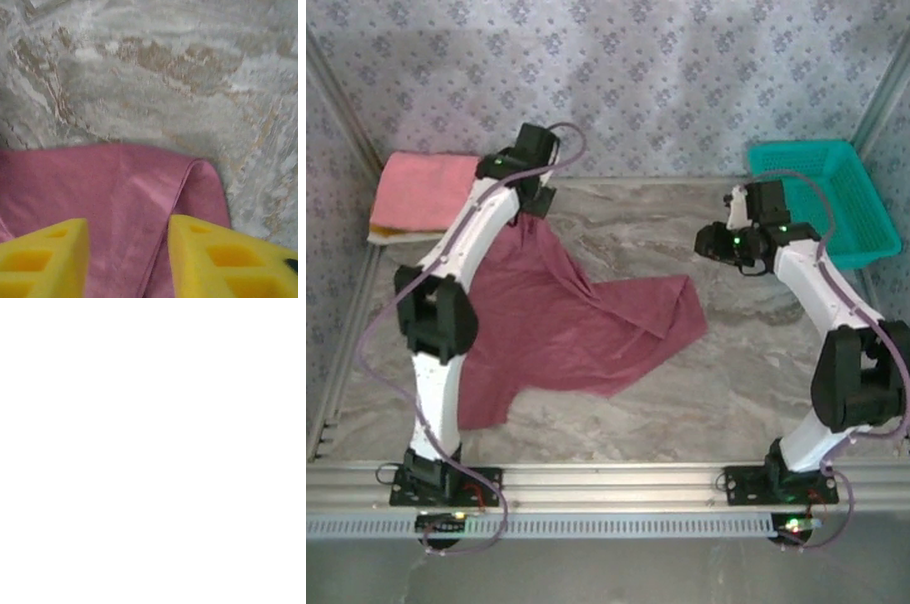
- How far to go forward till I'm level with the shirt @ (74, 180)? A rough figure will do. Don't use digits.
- seventeen centimetres
